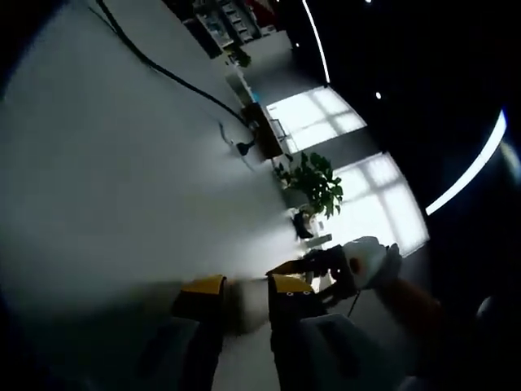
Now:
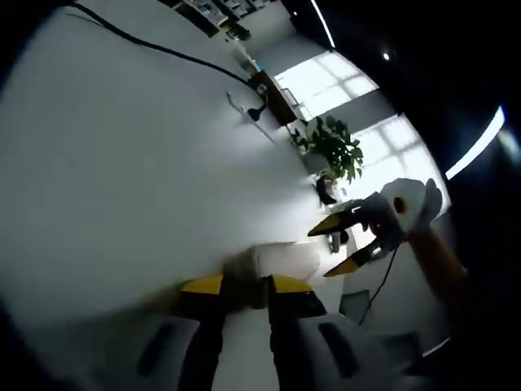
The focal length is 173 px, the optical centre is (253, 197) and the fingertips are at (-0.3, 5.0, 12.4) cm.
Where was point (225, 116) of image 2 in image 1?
[215, 146]
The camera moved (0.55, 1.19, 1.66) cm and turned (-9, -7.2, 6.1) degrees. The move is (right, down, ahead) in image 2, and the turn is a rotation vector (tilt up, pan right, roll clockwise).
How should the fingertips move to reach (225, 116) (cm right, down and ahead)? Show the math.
Match in image 1: (215, 146)
Lens distortion: small
Corrected for the turn = (215, 146) rotated by (9, 7.2, -6.1) degrees = (229, 120)
Shift in x = 229 - 225 = 4 px, too small to triangulate
Estimated depth ≈ 28.0 cm
Right of the camera ≈ -4.9 cm
Down from the camera ≈ -14.4 cm
Offset = (right, down, depth) - fingertips = (-4.9, -14.4, 28.0) - (-0.3, 5.0, 12.4) = (-4.6, -19.4, 15.6) cm
Would the fingertips close on that exact spot? no
